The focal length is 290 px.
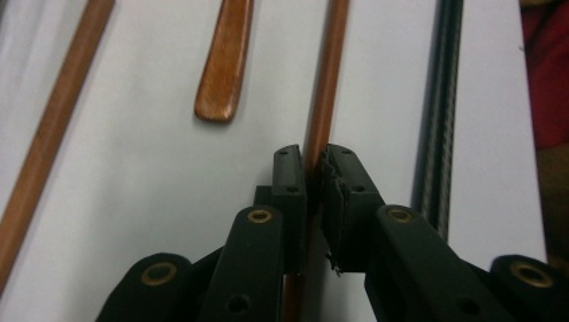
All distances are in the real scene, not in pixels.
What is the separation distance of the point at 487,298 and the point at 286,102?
0.092 meters

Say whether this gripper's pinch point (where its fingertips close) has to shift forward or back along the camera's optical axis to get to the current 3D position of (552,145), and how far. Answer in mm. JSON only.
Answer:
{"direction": "forward", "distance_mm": 73}

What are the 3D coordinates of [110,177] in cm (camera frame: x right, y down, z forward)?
(-6.7, 0.6, 11.2)

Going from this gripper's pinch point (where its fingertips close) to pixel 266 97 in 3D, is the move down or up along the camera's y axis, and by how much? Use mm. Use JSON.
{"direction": "up", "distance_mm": 34}

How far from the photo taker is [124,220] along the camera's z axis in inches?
4.27

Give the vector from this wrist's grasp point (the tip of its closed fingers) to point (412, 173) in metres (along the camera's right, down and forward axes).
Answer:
(0.041, -0.003, 0.000)

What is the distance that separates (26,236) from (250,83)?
0.335 feet

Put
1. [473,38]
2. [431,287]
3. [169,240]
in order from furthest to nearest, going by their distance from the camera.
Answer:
1. [473,38]
2. [169,240]
3. [431,287]

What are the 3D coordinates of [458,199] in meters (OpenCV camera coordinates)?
(0.067, 0.014, 0.112)

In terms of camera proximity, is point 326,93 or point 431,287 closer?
point 431,287

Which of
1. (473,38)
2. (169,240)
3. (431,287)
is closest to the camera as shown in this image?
(431,287)

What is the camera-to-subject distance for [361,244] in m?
0.077

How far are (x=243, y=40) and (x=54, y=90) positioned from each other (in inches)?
3.19

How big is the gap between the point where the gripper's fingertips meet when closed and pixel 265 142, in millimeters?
23

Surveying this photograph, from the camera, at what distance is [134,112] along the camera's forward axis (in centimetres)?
11.8

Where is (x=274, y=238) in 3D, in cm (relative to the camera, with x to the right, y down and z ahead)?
(-0.2, 1.7, 6.4)

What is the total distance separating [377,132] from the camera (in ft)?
0.385

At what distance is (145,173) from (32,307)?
0.194 ft

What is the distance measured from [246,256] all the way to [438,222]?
82 mm

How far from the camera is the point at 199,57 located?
12.4cm

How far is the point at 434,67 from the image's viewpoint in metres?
0.124

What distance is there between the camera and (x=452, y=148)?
4.56 inches

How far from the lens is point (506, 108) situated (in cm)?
12.1

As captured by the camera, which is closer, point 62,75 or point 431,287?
point 431,287

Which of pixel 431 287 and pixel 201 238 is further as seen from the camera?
pixel 201 238

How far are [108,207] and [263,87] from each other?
0.250 feet

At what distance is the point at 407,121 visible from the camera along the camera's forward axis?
0.118 m
